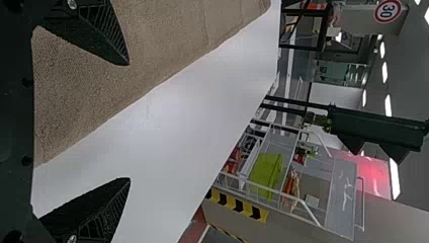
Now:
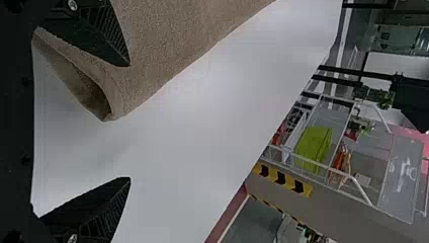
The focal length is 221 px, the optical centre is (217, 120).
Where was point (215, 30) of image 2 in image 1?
[152, 81]
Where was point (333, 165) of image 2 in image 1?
[284, 190]
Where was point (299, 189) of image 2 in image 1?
[257, 215]
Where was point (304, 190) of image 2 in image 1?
[261, 216]
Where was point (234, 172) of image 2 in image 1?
[181, 209]
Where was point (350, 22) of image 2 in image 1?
[294, 58]
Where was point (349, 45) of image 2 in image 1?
[295, 76]
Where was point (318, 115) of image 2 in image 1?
[269, 142]
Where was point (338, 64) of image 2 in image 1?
[287, 92]
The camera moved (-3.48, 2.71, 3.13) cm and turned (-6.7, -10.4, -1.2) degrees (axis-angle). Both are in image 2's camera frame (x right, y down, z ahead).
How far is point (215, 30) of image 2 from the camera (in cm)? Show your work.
Same point in image 1: (152, 81)
Lens distortion: small
With the camera's turn undone = (152, 81) rotated by (6.7, 10.4, 1.2) degrees = (194, 55)
Parallax in y = 55 - 30 = 25 px
Pixels from centre = 55 - 120 = -65 px
Depth = (focal length · move down - pixels from centre · move ahead) / parallax = (221 · 2.71 - (-65) · 3.13) / 25 = (598.91 - (-203.45)) / 25 = 802.36 / 25 = 32.1 cm
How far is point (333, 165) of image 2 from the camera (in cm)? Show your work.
Same point in image 1: (284, 190)
Lens distortion: small
With the camera's turn undone = (284, 190) rotated by (6.7, 10.4, 1.2) degrees = (327, 168)
Parallax in x = 327 - 333 = -6 px, too small to triangulate
Depth ≈ 155.2 cm
